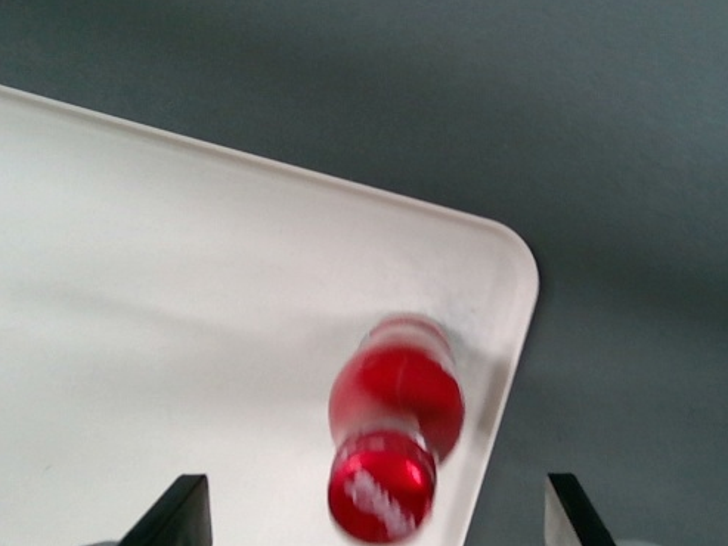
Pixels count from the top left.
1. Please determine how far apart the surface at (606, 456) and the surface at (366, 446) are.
9.0 in
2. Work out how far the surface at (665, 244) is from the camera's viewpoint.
12.1 in
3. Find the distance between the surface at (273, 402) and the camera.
12.9 in
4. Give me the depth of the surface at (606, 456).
12.4 in
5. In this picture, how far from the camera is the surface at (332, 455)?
12.9 in
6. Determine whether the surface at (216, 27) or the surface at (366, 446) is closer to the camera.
the surface at (366, 446)
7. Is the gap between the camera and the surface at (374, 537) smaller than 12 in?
yep
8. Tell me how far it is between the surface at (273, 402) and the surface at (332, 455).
1.8 in
